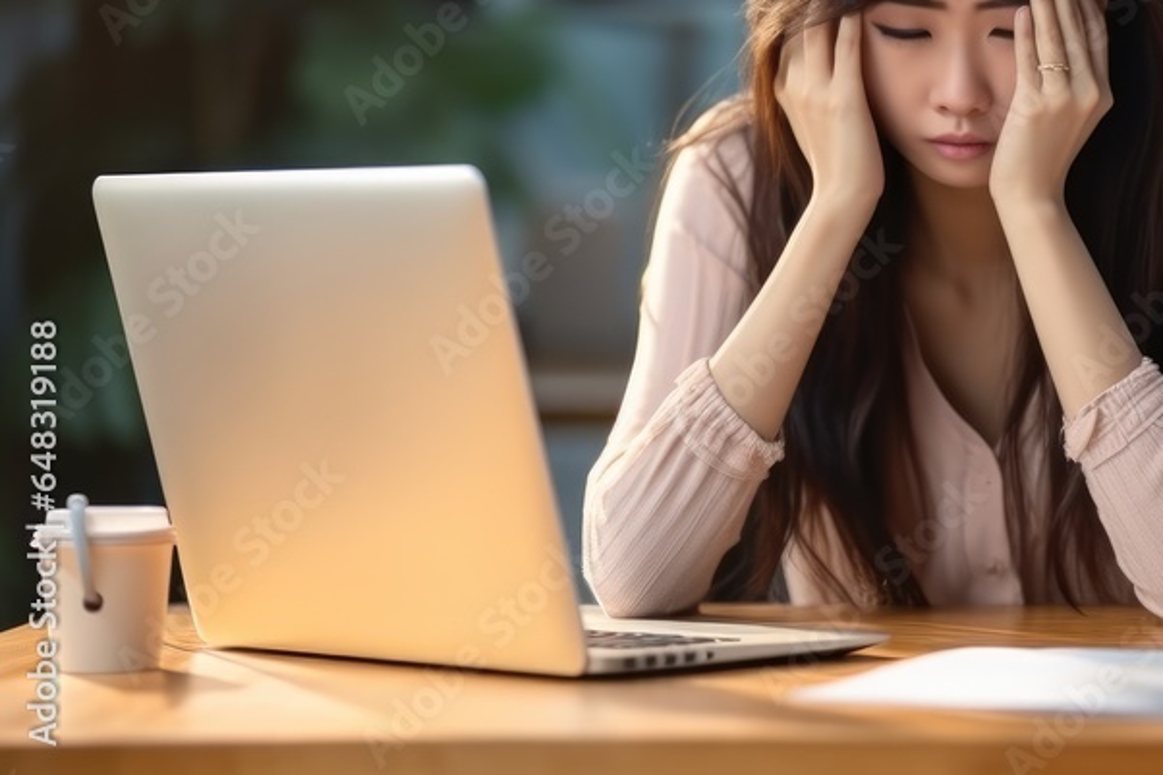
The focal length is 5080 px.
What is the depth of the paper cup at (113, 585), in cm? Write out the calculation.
Edge pixels: (79, 494), (79, 674)
True size ≈ 9.4 cm
Size in pixels = 674 - 494 = 180 px
Depth = focal length * true size / size in pixels = 5080 * 9.4 / 180 = 265.3 cm
